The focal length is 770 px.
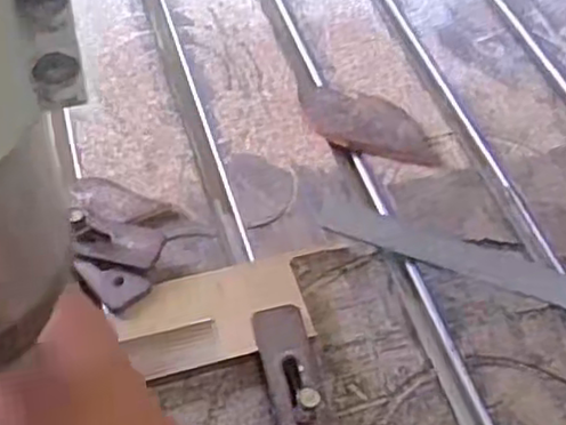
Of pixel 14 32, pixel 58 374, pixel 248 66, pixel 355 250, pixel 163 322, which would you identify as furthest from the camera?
pixel 248 66

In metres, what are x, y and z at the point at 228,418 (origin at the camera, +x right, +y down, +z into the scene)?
(-0.031, 0.116, 0.448)

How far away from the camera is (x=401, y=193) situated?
553mm

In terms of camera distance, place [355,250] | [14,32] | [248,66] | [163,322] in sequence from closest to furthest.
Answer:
[14,32] < [163,322] < [355,250] < [248,66]

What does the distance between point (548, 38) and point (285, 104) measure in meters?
0.25

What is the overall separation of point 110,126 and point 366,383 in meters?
0.26

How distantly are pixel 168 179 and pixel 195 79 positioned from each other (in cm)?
10.7

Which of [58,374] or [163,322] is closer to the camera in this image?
[58,374]

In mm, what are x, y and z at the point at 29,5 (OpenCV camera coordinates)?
(-64, -52, 192)

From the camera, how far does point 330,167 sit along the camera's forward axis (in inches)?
22.09

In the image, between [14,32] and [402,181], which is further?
[402,181]

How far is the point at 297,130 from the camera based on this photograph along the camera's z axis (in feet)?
1.90

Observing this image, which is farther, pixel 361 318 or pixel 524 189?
pixel 524 189

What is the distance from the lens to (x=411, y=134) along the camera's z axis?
1.880 ft

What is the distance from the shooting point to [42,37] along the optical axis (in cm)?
19.9

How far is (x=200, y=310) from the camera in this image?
0.47 meters

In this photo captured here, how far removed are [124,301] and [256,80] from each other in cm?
22.5

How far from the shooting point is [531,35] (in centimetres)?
67.0

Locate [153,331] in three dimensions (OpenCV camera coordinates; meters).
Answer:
(-0.077, 0.070, 0.464)

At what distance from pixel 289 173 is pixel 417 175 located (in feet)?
0.30

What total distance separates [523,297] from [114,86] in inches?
13.20

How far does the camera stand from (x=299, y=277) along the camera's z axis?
50.5 cm

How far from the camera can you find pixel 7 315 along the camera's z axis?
283mm
